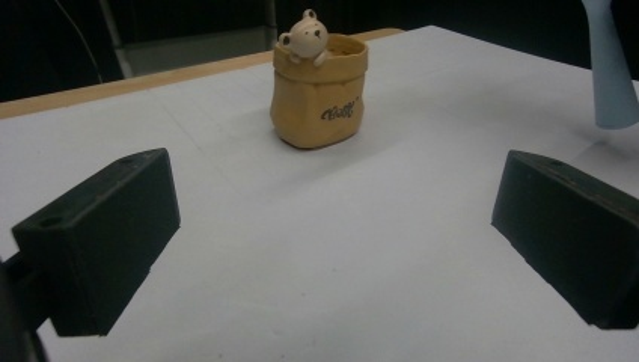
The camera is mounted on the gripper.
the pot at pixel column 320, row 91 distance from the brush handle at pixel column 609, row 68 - 8.9 in
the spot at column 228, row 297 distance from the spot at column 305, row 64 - 6.6 in
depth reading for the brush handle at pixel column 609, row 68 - 10.0 in
